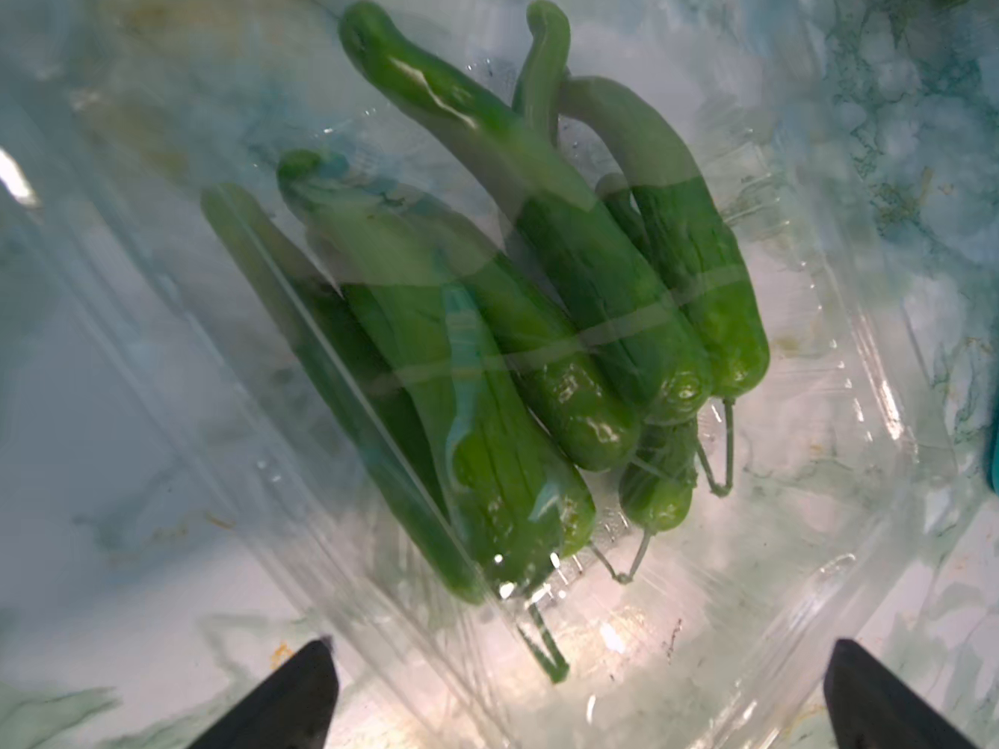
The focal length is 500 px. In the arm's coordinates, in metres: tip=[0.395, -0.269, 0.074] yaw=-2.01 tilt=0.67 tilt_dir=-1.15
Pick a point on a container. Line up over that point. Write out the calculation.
Container: at (116, 87)
Spot straight below the gripper: (480, 573)
Offset right in the image ≈ -0.083 m
Offset up in the image ≈ 0.111 m
Image right, in the arm's axes = (cos(yaw), sin(yaw)) = (cos(-2.01), sin(-2.01)) = (-0.425, -0.905)
Image up, in the arm's axes = (-sin(yaw), cos(yaw)) = (0.905, -0.425)
Move = offset right · image right + offset up · image up = -0.083 · (-0.425, -0.905) + 0.111 · (0.905, -0.425) = (0.136, 0.028) m
New position = tip + move = (0.395, -0.269) + (0.136, 0.028) = (0.531, -0.241) m
Length of the move = √(0.136² + 0.028²) = 0.139 m
Already lined up (within 0.02 m)? 0.139 ≥ 0.02, so no
